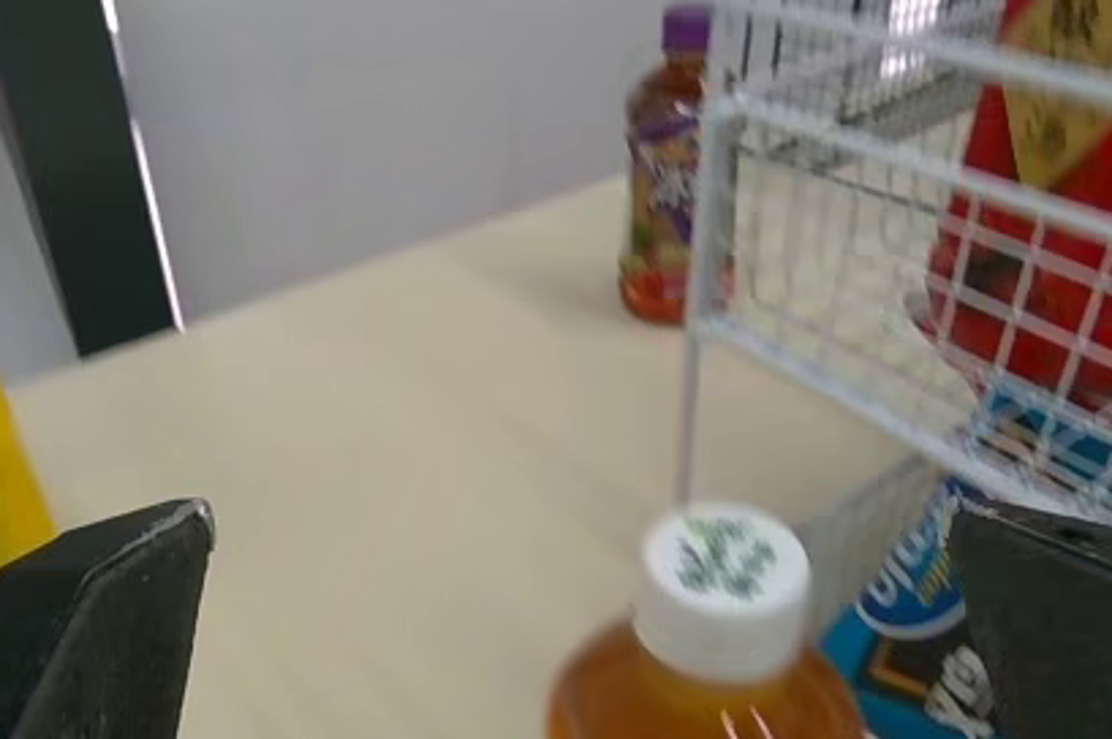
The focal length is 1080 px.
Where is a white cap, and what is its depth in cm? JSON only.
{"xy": [719, 612], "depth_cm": 18.4}
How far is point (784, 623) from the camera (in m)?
0.19
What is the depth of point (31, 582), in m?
0.08
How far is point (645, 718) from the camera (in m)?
0.20
